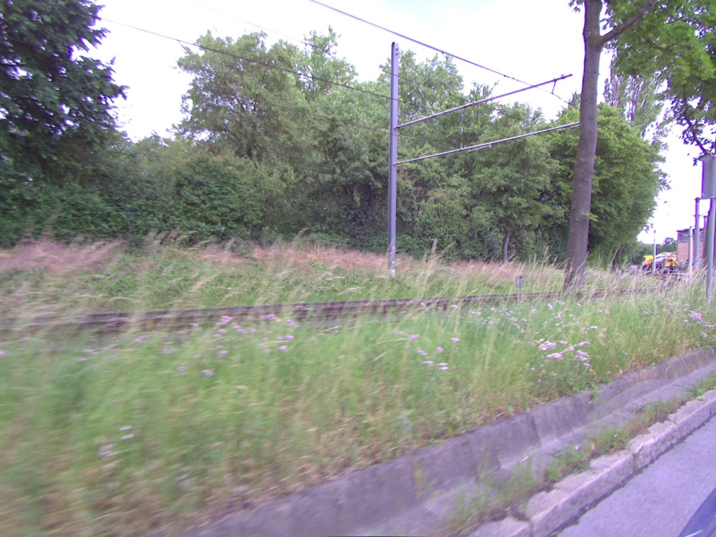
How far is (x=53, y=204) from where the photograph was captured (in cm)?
1418

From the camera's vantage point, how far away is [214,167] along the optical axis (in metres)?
17.1

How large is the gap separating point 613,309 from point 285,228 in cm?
1925

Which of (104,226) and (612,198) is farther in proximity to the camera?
(612,198)

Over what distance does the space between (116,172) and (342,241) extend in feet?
33.0

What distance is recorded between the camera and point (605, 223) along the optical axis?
35065 mm

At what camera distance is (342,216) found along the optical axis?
2178 cm

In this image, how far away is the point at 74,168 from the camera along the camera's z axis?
1458 centimetres

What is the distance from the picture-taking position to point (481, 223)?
86.7 ft

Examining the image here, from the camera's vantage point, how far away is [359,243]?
74.4ft

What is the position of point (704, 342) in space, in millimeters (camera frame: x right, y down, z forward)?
(4932, 1014, 6125)

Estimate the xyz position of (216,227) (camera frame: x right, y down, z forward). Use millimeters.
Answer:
(-5406, -1535, 17265)

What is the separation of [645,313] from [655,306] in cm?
60

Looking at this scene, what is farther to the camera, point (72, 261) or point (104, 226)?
point (104, 226)

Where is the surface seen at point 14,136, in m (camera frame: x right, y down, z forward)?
(-10.31, -3.81, 13.76)

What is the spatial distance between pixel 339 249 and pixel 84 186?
10204 millimetres

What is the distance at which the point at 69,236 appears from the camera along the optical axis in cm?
1443

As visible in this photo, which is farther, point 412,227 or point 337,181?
point 412,227

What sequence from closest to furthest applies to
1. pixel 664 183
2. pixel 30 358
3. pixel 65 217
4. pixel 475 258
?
1. pixel 30 358
2. pixel 65 217
3. pixel 475 258
4. pixel 664 183

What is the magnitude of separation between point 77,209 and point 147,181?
2328mm

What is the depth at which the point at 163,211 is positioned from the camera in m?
16.3

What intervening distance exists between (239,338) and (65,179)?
32.3 ft

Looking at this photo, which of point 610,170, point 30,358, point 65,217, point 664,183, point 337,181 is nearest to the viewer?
point 30,358
